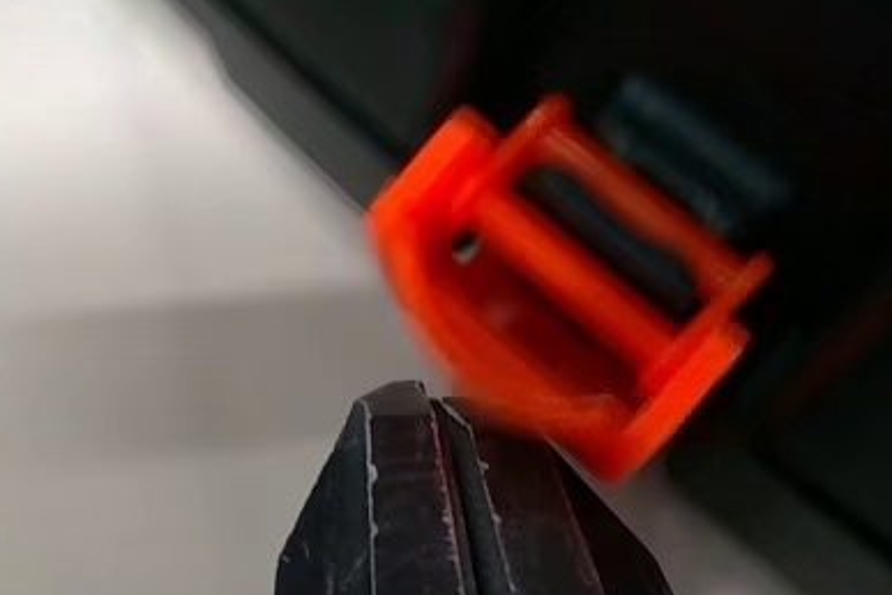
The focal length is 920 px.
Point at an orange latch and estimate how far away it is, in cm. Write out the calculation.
Position in the image: (577, 291)
Edges: (407, 165), (707, 396)
Span in the image = √((707 - 407)² + (396 - 165)²) = 379 px
Physical span ≈ 3.2 cm
Distance from the camera = focal length × physical span / span in the image = 920 × 3.2 / 379 = 7.8 cm
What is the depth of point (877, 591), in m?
0.083
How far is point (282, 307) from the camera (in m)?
0.116
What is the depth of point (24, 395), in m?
0.110
